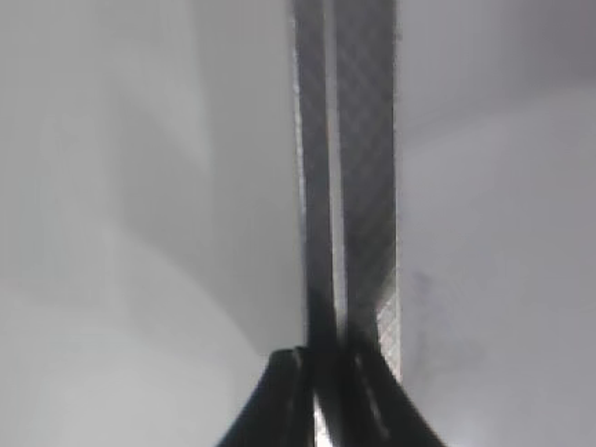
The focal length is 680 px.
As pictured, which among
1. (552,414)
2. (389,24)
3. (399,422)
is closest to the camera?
(399,422)

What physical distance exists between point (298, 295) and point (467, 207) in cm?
3.8

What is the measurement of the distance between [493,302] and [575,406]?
3.0 cm

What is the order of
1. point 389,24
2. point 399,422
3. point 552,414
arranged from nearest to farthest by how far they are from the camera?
point 399,422
point 389,24
point 552,414

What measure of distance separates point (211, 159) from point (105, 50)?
27 millimetres

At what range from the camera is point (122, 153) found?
0.430ft

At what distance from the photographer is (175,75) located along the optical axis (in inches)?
5.00

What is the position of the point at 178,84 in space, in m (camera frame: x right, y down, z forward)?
(-0.022, -0.026, 0.127)

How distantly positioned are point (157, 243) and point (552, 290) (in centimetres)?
7.9

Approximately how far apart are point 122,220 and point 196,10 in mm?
43

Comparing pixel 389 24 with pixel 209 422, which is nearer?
pixel 389 24

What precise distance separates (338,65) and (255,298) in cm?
5.0

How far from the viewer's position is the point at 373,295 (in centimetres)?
12.4

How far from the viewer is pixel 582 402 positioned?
142 mm

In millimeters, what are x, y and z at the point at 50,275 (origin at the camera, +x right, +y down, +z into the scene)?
(-50, 10, 138)

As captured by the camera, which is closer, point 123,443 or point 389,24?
point 389,24

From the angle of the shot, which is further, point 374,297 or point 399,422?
point 374,297

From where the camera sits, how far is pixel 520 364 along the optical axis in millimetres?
140

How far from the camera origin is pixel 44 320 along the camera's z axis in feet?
0.461

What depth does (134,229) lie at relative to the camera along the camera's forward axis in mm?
135

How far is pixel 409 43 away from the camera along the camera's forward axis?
12.1cm

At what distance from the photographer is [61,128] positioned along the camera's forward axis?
13.0 cm

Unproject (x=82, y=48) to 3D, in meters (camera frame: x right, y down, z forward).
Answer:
(-0.040, -0.032, 0.126)
